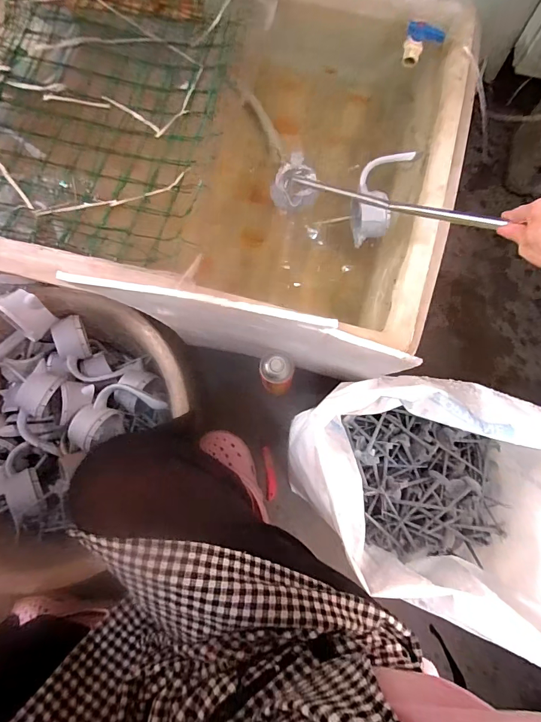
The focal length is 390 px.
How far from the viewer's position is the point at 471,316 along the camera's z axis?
90.6cm

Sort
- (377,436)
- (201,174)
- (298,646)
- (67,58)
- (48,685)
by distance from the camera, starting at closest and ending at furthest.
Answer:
(298,646), (48,685), (377,436), (201,174), (67,58)

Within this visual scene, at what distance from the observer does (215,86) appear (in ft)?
2.65

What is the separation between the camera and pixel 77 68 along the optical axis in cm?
83.4

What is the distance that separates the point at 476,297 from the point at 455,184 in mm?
296

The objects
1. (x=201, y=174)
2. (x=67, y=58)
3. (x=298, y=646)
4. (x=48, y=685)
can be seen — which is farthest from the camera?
(x=67, y=58)

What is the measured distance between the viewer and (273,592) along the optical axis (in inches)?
14.84

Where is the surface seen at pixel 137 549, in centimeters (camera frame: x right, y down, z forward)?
(-12.7, 18.0, 36.7)

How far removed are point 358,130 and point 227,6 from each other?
1.268 feet

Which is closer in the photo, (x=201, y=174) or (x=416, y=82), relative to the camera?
(x=201, y=174)

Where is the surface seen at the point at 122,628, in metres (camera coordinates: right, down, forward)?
(-0.188, 0.340, 0.490)

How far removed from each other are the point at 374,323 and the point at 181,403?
0.41 meters

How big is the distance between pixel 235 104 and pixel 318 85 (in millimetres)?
236

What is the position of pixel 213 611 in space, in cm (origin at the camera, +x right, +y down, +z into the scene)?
(-5.4, 23.7, 36.4)

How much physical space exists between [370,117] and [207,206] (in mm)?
493

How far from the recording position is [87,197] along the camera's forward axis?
77.2 cm

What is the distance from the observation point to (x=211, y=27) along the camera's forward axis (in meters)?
0.84

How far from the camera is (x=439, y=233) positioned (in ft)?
2.32

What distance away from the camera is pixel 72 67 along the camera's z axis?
32.83 inches

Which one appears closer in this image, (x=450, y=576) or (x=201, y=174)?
(x=450, y=576)

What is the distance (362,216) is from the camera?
0.76 metres

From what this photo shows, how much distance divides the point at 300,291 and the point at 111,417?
48.3 cm
